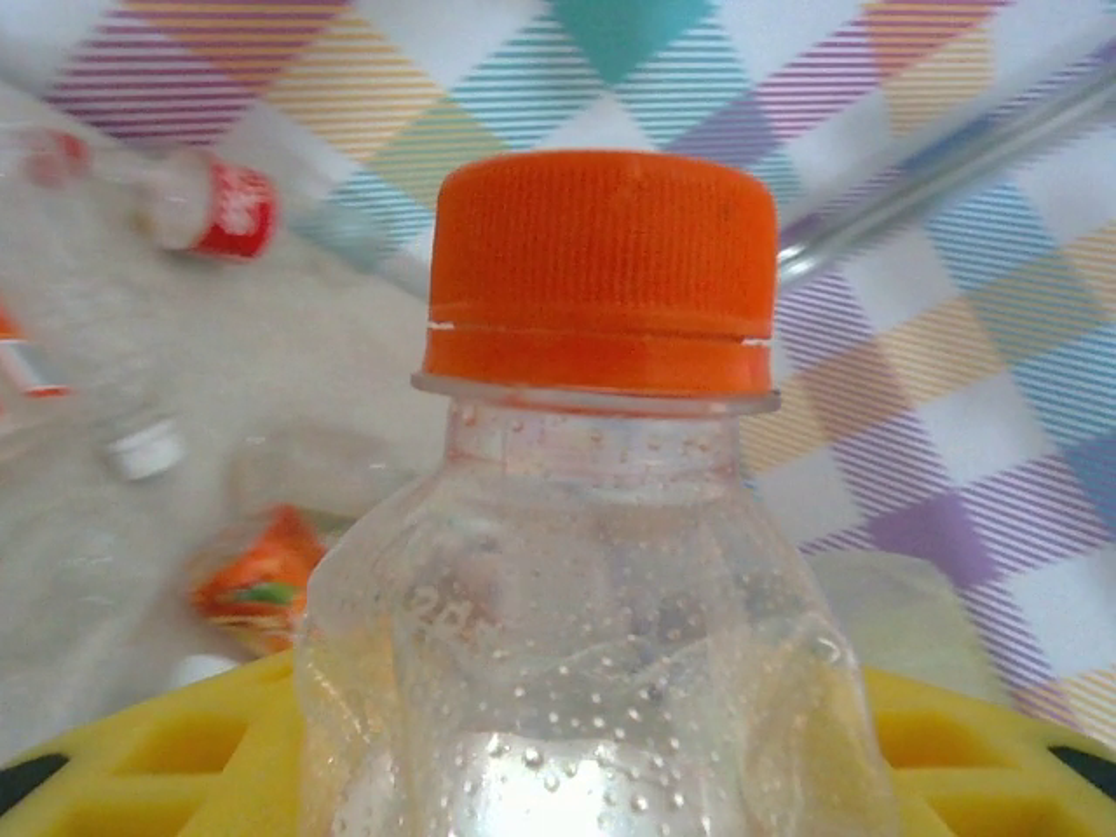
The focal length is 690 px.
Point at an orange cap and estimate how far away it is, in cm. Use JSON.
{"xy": [602, 271], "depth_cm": 6.6}
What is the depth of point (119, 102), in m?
0.42
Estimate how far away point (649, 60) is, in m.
0.50
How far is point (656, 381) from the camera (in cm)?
6.8
